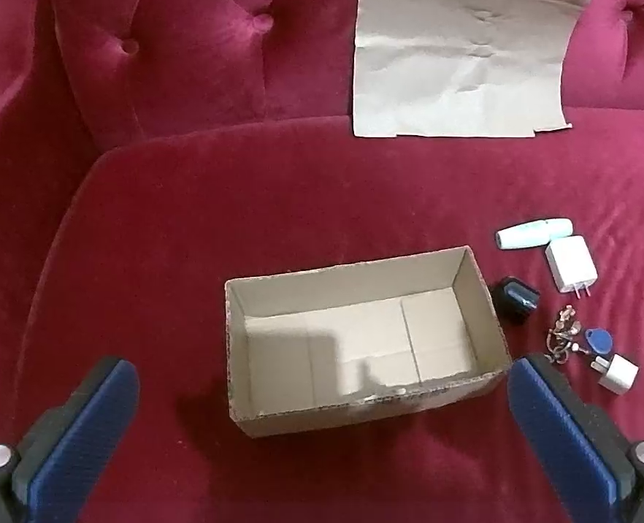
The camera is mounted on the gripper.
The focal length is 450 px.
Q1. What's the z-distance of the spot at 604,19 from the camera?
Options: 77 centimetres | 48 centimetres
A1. 48 centimetres

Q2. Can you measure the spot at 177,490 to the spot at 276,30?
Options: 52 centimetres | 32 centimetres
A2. 52 centimetres

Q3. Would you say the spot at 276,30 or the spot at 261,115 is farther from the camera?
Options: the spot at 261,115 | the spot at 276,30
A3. the spot at 261,115

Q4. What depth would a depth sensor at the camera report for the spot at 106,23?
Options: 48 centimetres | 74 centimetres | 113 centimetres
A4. 48 centimetres

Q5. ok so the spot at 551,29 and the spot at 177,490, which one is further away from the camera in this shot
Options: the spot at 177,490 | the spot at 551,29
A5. the spot at 551,29

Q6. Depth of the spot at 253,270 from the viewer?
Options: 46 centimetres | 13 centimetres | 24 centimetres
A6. 46 centimetres

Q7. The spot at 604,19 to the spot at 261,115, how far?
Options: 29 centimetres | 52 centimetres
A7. 52 centimetres

